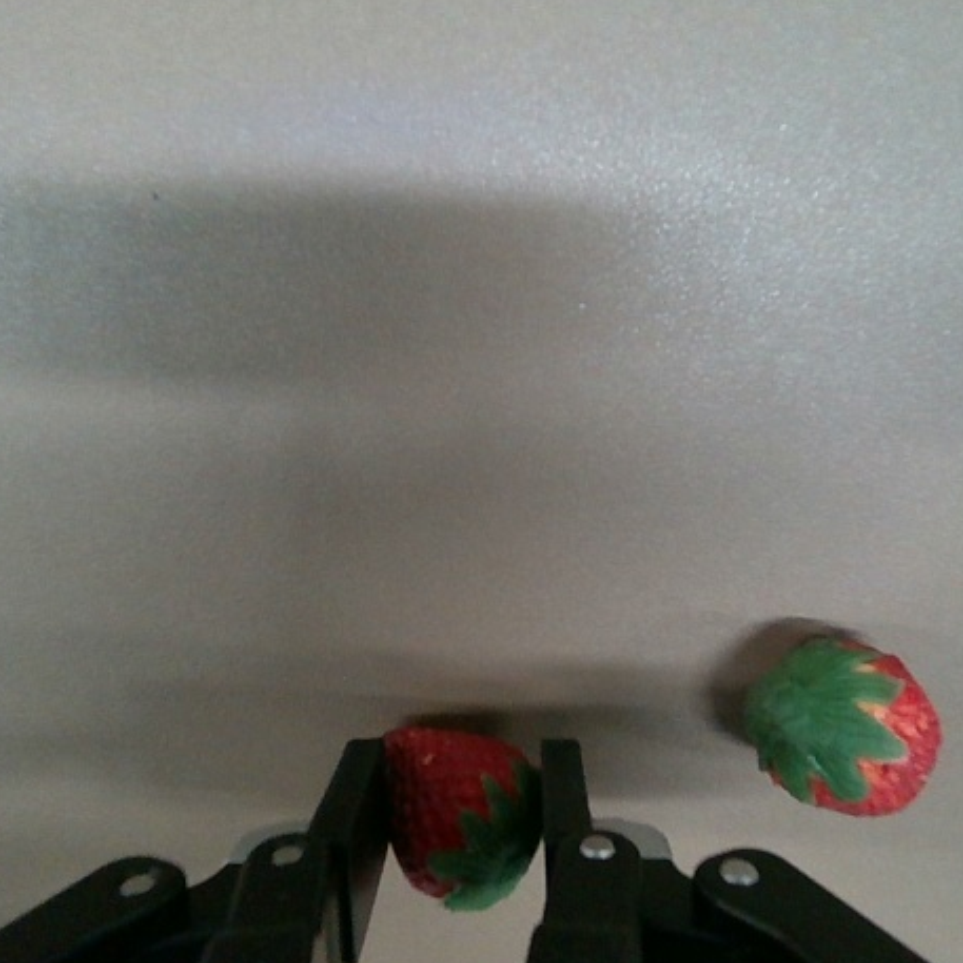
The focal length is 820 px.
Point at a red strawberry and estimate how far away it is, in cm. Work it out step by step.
Pixel: (462, 787)
Edge pixels: (459, 731), (469, 908)
Size in the image = √((469 - 459)² + (908 - 731)²) = 177 px
True size ≈ 3.0 cm
Distance from the camera = focal length × true size / size in the image = 820 × 3.0 / 177 = 13.9 cm
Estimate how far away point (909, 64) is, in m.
0.13
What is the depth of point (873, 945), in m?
0.09
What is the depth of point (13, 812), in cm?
16.6
